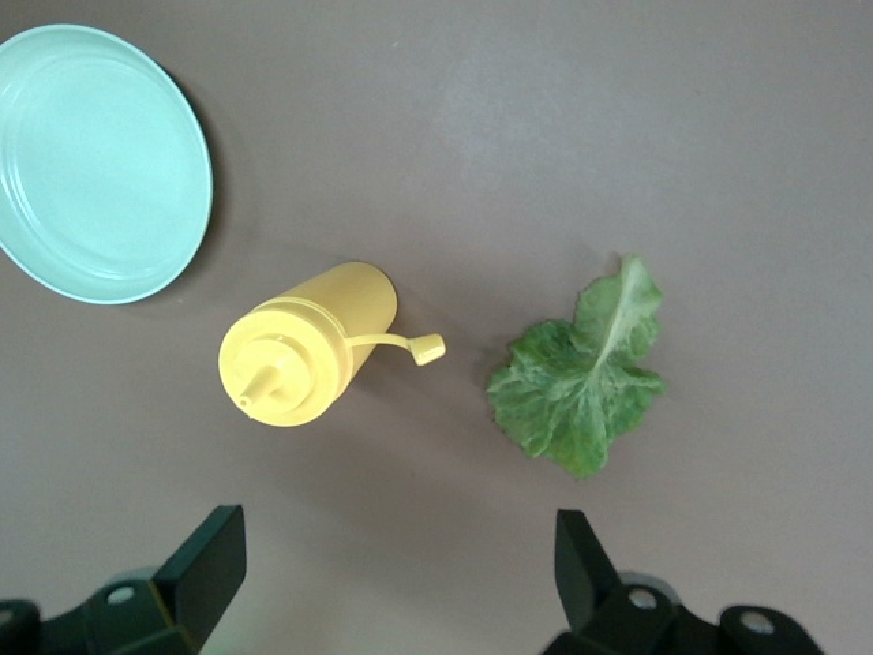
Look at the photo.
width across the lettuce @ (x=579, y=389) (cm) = 14.0
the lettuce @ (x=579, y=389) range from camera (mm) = 392
